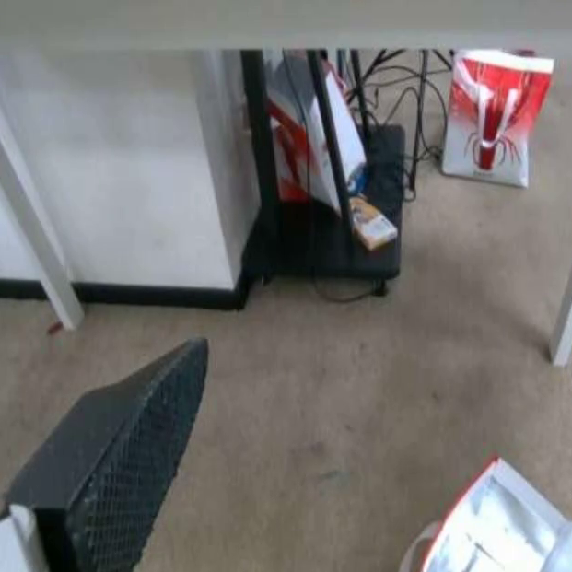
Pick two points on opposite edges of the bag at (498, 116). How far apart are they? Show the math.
Physical size ≈ 26.4 cm
Edge pixels: (450, 108), (533, 122)
Size in the image = sqrt((533 - 450)^2 + (122 - 108)^2) = 84 px
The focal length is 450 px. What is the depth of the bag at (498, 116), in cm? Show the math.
Distance = focal length * physical size / size in the image = 450 * 26.4 / 84 = 141.4 cm
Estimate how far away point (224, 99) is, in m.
1.043
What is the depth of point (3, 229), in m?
1.125
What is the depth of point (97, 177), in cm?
101.7
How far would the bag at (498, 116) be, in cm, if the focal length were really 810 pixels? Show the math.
Distance = focal length * physical size / size in the image = 810 * 26.4 / 84 = 254.6 cm
